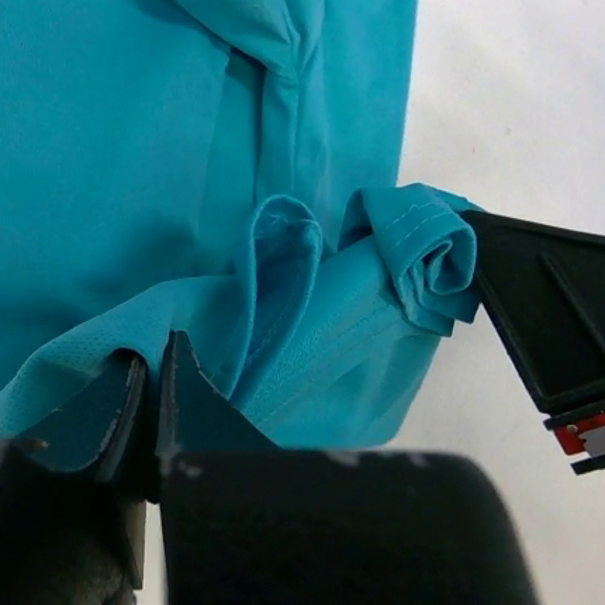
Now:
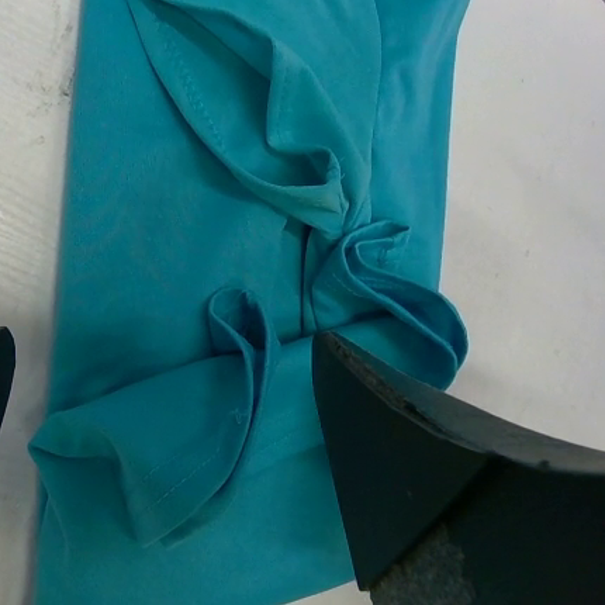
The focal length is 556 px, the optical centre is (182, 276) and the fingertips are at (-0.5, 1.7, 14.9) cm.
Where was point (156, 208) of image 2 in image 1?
[77, 39]
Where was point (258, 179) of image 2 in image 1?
out of view
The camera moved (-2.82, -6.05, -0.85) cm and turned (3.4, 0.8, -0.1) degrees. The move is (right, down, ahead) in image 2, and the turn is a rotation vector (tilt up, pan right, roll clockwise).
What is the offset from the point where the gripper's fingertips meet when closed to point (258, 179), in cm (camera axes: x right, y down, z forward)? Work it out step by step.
Same point in image 1: out of view, so can't triangulate
Estimated depth ~ 21.7 cm
Right of the camera = (x - centre x) * depth / focal length = (258 - 182) * 21.7 / 556 = 3.0 cm
Down from the camera = (y - centre y) * depth / focal length = (179 - 276) * 21.7 / 556 = -3.8 cm
From the fingertips = (right, down, depth) - fingertips = (3.0, -3.8, 21.7) - (-0.5, 1.7, 14.9) = (3.5, -5.5, 6.8) cm
Between the fingers? no
